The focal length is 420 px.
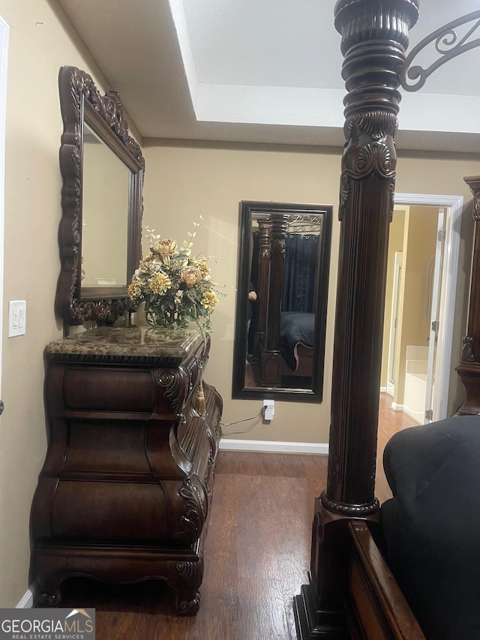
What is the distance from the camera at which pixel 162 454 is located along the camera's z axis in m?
1.68

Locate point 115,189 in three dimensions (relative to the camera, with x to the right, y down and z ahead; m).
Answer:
(-0.71, -0.74, 2.41)

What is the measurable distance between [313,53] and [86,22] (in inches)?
50.1

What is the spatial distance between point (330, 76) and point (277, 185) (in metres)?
0.82

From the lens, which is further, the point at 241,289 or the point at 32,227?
the point at 241,289

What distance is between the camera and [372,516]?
134cm

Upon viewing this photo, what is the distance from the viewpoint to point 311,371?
341 cm

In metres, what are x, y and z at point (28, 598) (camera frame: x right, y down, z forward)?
(-0.81, 1.06, 1.63)

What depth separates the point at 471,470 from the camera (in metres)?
0.96

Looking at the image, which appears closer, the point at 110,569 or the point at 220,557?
the point at 110,569

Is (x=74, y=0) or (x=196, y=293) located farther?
(x=196, y=293)

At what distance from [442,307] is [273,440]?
1743 millimetres

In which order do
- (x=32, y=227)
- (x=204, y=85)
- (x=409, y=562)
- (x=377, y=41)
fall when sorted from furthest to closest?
(x=204, y=85), (x=32, y=227), (x=377, y=41), (x=409, y=562)

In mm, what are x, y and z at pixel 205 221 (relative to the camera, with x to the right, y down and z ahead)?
(-270, -761, 3291)

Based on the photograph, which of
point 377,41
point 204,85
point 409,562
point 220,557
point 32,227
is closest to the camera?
point 409,562

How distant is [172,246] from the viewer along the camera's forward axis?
223cm

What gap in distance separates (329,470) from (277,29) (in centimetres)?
218

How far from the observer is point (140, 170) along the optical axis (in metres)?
2.89

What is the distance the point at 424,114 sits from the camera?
2938 millimetres

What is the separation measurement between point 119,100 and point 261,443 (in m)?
2.61

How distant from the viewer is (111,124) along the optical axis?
7.22ft

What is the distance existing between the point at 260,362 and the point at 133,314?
1.07 metres

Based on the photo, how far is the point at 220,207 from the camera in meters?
3.28
